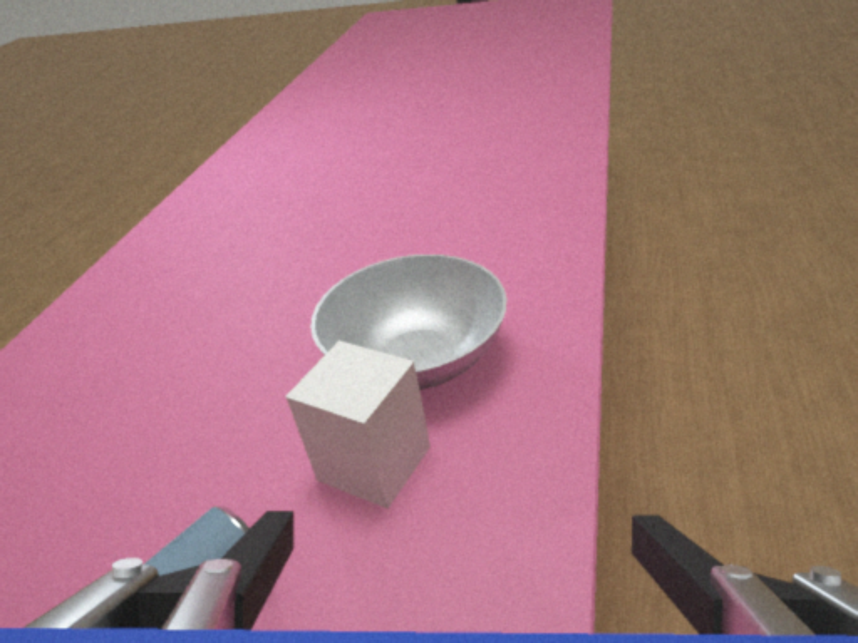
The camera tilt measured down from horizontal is 37 deg.
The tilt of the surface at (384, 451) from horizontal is 90 deg.
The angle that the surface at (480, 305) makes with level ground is 55 deg.
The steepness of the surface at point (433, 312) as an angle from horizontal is 38 deg.
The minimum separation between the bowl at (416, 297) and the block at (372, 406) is 0.5 centimetres.
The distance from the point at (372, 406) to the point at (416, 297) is 21.0 centimetres.
